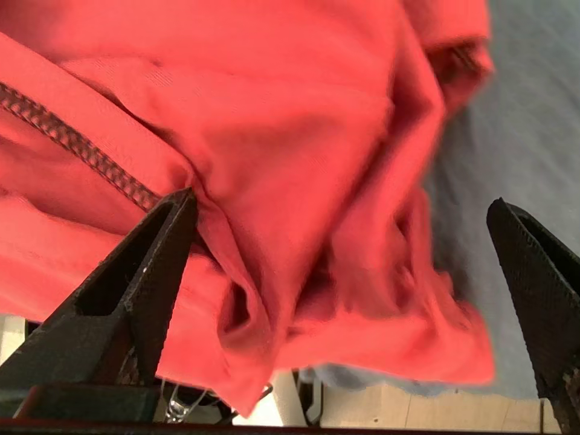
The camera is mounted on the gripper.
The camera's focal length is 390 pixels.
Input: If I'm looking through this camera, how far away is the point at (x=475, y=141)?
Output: 12.3 cm.
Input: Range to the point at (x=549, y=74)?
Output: 11.4 cm.
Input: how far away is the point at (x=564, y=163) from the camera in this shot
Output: 12.1 cm.
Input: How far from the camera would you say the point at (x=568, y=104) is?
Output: 11.5 cm.
